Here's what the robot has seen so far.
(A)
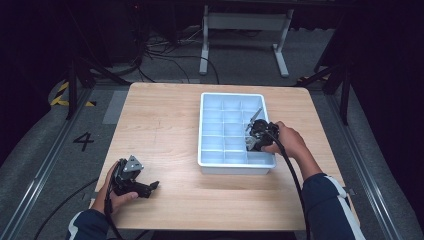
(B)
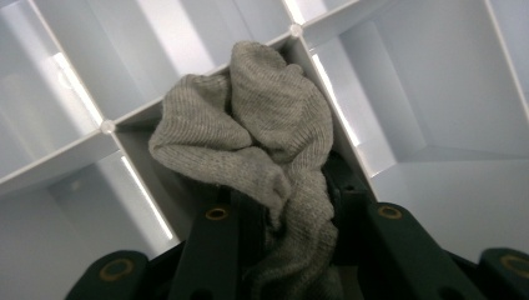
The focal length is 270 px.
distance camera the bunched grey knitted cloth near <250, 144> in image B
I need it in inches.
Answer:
2.8
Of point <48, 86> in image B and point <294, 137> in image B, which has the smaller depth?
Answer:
point <294, 137> in image B
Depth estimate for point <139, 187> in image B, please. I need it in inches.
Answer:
5.0
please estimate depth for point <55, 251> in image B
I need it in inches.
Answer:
4.9
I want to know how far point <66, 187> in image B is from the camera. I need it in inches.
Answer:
4.8
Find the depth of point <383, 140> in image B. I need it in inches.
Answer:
5.4
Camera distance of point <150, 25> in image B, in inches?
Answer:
4.8
